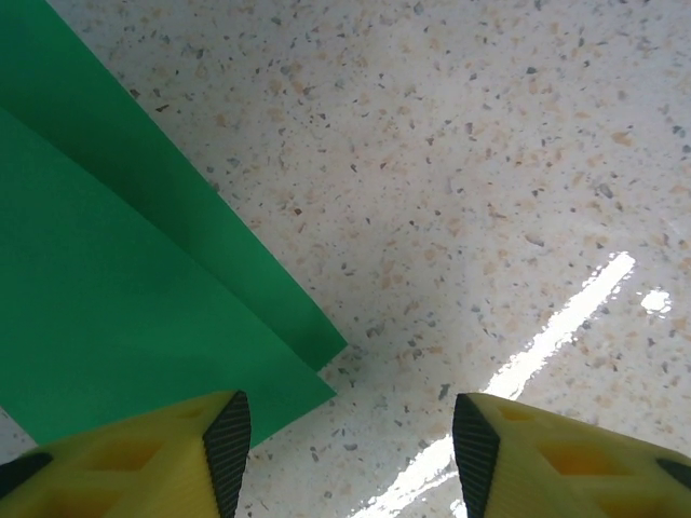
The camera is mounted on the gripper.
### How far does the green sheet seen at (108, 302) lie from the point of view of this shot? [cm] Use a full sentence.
The z-distance from the camera to the green sheet seen at (108, 302) is 13.3 centimetres.

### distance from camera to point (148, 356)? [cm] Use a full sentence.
The camera is separated from point (148, 356) by 13.3 centimetres.

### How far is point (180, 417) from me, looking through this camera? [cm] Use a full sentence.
The distance from the camera to point (180, 417) is 7.5 centimetres.

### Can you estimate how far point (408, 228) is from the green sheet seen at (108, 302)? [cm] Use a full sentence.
distance from the green sheet seen at (108, 302) to point (408, 228) is roughly 9.8 centimetres

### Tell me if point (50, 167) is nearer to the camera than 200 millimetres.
Yep

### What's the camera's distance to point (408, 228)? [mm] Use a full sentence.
The camera sees point (408, 228) at a depth of 131 millimetres.

